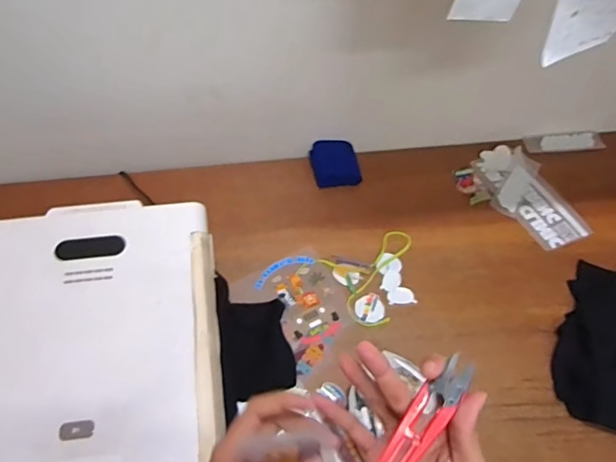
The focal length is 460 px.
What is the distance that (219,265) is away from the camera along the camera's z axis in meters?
0.959

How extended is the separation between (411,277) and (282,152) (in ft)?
1.452

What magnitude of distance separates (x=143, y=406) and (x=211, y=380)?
105mm

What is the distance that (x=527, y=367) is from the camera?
3.035 ft

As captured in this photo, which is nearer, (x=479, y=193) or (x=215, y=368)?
(x=215, y=368)

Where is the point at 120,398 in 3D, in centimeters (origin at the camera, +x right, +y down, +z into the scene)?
(-27.8, 24.8, 64.0)

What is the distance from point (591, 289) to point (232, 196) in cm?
79.5

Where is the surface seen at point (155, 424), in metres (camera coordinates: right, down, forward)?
(-0.221, 0.280, 0.630)

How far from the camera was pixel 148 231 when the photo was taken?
0.792m

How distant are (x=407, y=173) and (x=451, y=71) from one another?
268 millimetres

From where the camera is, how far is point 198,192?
3.588 ft

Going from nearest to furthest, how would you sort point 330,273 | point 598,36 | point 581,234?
point 598,36 < point 330,273 < point 581,234

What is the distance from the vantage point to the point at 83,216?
2.619 ft

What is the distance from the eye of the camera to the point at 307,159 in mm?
1181

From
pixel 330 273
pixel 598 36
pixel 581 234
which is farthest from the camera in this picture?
pixel 581 234

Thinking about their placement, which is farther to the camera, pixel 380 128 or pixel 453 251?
pixel 380 128

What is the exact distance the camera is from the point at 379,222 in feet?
3.521

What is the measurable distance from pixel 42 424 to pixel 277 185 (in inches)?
28.18

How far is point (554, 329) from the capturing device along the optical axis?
3.191ft

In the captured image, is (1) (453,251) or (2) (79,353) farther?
(1) (453,251)

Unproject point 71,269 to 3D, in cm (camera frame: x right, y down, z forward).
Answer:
(-40.2, 6.5, 72.8)

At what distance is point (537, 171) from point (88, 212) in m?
1.063

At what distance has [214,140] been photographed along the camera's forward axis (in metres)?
1.126
